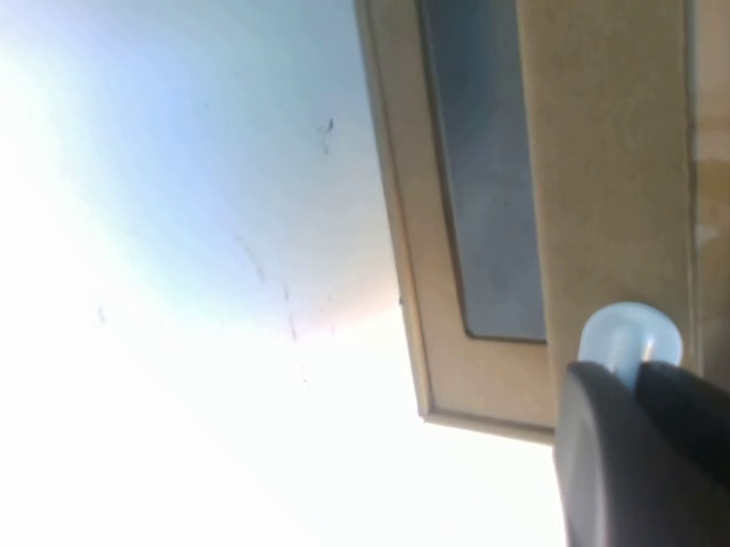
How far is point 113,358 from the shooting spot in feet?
0.74

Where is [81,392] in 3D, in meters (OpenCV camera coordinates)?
(-0.085, 0.035, 0.216)

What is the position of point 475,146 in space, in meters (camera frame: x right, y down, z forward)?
(0.056, -0.064, 0.326)

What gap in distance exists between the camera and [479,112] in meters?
0.32

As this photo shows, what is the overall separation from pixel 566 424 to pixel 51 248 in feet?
0.53

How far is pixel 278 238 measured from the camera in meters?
0.29

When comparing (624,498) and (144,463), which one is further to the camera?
(144,463)

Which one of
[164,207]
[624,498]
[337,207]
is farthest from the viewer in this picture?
[337,207]

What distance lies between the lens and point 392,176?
355mm

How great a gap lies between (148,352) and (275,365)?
6.6cm

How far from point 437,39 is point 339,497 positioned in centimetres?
22.0

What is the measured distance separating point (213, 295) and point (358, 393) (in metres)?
0.11

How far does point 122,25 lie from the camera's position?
0.748 feet

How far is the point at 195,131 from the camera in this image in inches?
9.98

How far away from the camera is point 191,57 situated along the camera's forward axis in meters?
0.25

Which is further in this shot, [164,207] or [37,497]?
[164,207]

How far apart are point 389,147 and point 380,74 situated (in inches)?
1.41

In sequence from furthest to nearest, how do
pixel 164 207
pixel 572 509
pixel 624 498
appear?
pixel 164 207
pixel 572 509
pixel 624 498

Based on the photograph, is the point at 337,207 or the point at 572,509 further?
the point at 337,207

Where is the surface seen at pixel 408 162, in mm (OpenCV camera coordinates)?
(27, -60, 347)

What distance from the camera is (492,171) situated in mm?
326

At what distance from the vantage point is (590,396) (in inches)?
3.92

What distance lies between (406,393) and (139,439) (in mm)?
177
